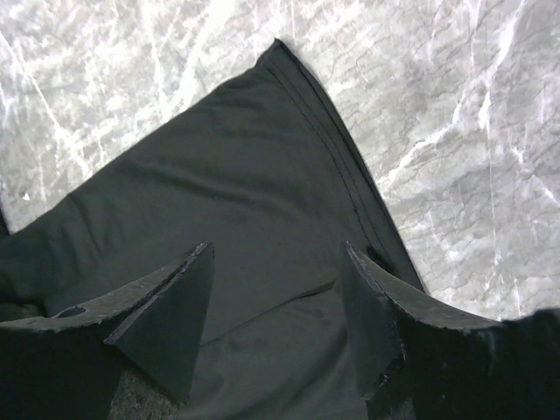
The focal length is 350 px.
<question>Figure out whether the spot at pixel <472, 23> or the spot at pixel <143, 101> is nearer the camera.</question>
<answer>The spot at pixel <472, 23></answer>
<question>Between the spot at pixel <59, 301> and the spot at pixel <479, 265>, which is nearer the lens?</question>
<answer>The spot at pixel <479, 265></answer>
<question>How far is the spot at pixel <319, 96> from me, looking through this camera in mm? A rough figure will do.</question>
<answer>Roughly 242mm</answer>
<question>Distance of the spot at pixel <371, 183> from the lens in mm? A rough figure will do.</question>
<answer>Roughly 240mm</answer>
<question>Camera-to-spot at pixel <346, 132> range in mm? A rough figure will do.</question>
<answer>Roughly 241mm</answer>
